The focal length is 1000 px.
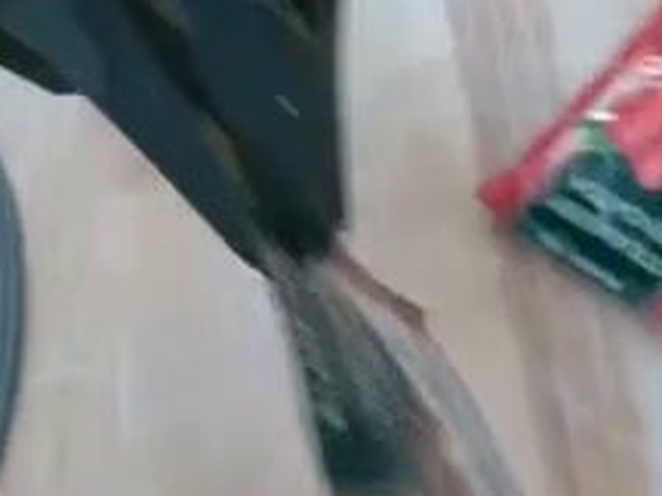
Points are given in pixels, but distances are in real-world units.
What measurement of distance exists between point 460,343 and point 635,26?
0.322 ft

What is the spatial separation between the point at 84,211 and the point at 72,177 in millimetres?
17

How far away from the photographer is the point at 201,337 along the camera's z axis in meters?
0.270

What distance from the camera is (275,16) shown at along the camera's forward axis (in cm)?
14.6

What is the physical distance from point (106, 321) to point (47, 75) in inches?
5.71

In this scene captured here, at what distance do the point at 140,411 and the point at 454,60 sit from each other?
0.129 meters

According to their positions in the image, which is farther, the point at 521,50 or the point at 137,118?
the point at 521,50

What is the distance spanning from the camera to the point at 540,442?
8.36 inches

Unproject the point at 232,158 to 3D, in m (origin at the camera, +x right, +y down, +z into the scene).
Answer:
(-0.014, -0.012, 0.144)

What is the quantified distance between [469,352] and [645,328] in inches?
1.59

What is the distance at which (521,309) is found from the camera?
232 millimetres

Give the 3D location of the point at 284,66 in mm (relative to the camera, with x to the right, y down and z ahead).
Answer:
(-6, -25, 146)

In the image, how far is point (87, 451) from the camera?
0.266 metres

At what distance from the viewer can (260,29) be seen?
5.75 inches

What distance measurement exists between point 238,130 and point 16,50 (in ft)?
0.121

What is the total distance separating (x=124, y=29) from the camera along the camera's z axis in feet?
0.473

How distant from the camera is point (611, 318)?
221 millimetres

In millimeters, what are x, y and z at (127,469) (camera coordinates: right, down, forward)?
(-52, 58, 256)

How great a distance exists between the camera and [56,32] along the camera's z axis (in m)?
0.147
